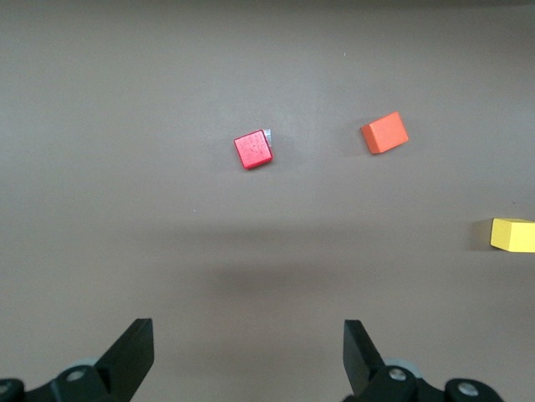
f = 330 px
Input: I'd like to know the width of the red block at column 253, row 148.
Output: 1.9in
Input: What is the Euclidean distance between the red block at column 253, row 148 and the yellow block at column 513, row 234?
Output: 17.6in
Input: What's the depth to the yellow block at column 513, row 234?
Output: 20.7in
